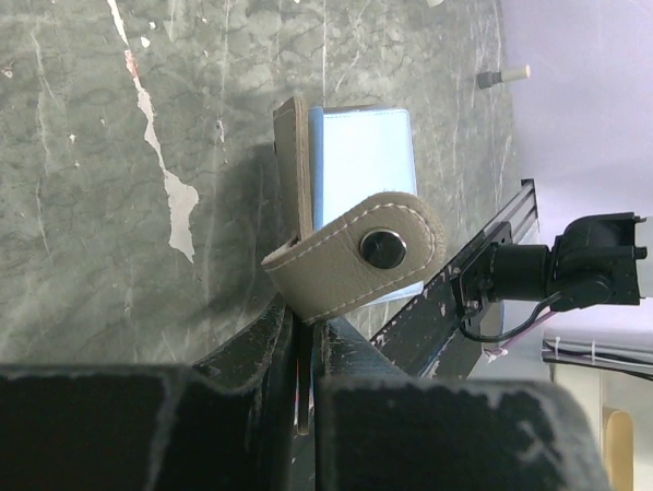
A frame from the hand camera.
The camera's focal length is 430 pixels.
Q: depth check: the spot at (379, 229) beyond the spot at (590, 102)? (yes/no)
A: no
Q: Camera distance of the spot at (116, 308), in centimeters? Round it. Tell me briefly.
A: Approximately 16 centimeters.
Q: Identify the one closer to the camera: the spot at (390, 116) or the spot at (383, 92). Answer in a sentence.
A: I'd say the spot at (390, 116).
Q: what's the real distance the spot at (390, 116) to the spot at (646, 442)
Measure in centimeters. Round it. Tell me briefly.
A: roughly 107 centimeters
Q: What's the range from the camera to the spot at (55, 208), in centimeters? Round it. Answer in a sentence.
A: It's 14 centimeters away.
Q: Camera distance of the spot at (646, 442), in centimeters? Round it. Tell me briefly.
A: 90 centimeters or so.
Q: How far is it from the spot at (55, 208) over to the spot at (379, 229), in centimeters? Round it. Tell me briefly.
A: 12 centimeters
